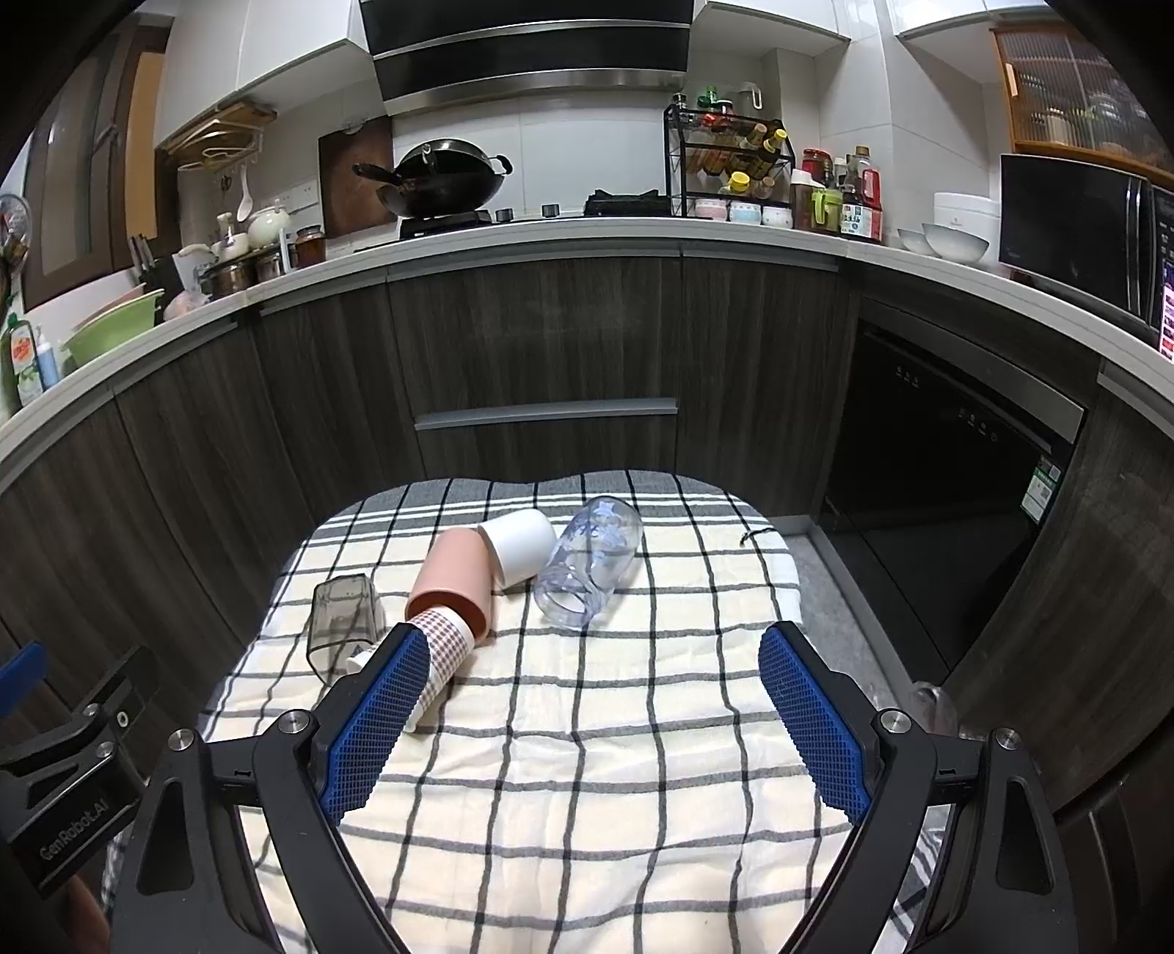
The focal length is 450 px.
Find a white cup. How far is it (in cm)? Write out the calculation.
Location: (519, 541)
Endpoints: (491, 556), (555, 533)
Size in the image = √((555 − 491)² + (556 − 533)²) = 68 px
Real size ≈ 6.6 cm
Distance from the camera = focal length × real size / size in the image = 450 × 6.6 / 68 = 43.7 cm
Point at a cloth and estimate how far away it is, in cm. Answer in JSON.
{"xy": [609, 787], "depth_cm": 27.0}
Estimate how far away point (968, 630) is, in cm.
54.1
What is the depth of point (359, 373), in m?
0.874
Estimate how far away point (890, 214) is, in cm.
71.1
